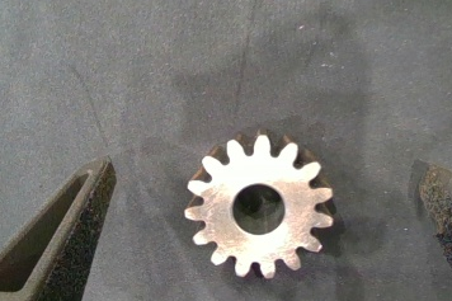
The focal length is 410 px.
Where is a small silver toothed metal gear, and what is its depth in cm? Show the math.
Position in the image: (279, 174)
Edges: (194, 236), (320, 179)
Size in pixels = sqrt((320 - 194)^2 + (236 - 179)^2) = 138 px
Physical size ≈ 4.0 cm
Distance from the camera = focal length * physical size / size in pixels = 410 * 4.0 / 138 = 11.9 cm
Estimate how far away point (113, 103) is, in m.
0.136
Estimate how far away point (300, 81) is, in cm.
13.2
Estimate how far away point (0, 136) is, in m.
0.141
